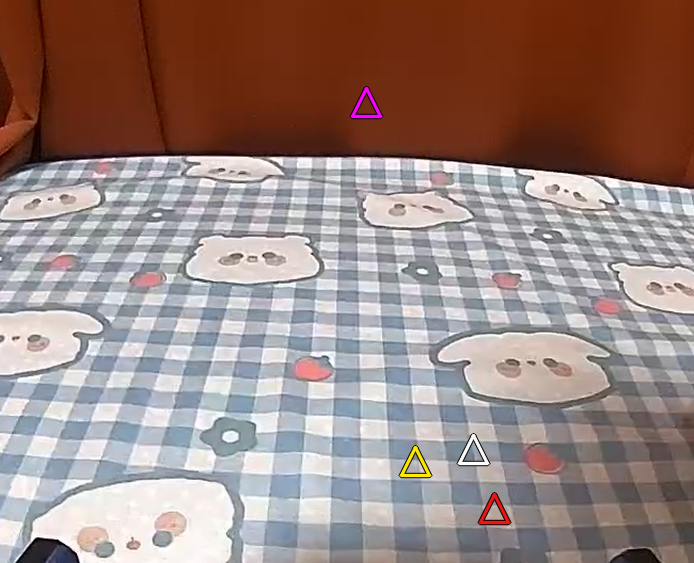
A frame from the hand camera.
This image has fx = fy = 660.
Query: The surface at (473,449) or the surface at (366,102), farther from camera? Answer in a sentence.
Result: Comparing the surface at (473,449) with the surface at (366,102), the object at greater depth is the surface at (366,102).
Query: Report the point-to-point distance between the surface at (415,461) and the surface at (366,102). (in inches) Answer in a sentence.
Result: The Euclidean distance from the surface at (415,461) to the surface at (366,102) measures 16.7 inches.
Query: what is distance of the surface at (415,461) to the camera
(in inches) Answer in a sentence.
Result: The surface at (415,461) has a depth from the camera of 12.7 inches.
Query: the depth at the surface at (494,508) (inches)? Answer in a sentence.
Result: The depth of the surface at (494,508) is 11.7 inches.
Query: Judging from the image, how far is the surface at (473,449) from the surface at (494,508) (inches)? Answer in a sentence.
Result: The surface at (473,449) and the surface at (494,508) are 1.6 inches apart.
